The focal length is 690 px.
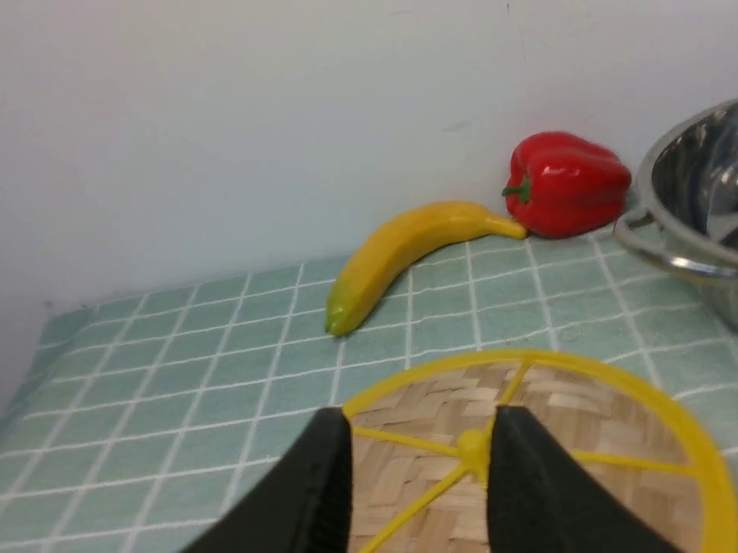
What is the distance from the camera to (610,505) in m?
0.082

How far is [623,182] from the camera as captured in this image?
0.503 m

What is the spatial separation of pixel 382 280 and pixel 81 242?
266 millimetres

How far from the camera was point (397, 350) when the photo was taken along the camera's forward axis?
0.449m

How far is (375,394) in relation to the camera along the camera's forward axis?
0.391m

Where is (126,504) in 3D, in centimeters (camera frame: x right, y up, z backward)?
(-13.1, -12.4, -38.5)

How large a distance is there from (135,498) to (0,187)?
0.306 m

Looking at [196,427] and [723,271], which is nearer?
[723,271]

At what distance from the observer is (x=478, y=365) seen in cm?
38.9

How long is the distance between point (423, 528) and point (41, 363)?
0.385 metres

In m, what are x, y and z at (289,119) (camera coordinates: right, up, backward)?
(-0.060, 0.119, -0.531)

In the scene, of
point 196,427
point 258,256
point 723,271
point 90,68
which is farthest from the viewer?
point 258,256

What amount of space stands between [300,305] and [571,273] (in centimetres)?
20.2

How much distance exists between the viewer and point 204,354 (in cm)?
50.4

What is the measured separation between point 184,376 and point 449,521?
0.259m

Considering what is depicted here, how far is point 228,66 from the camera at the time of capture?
1.670 feet

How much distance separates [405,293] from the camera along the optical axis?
51.0 centimetres

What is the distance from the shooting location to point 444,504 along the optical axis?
0.292 m

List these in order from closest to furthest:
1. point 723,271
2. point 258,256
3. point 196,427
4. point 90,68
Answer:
point 723,271, point 196,427, point 90,68, point 258,256

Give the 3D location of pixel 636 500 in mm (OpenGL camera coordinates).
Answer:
(110, -93, -281)

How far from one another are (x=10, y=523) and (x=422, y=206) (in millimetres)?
357

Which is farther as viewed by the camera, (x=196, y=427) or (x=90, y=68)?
(x=90, y=68)

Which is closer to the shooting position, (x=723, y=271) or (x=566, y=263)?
(x=723, y=271)
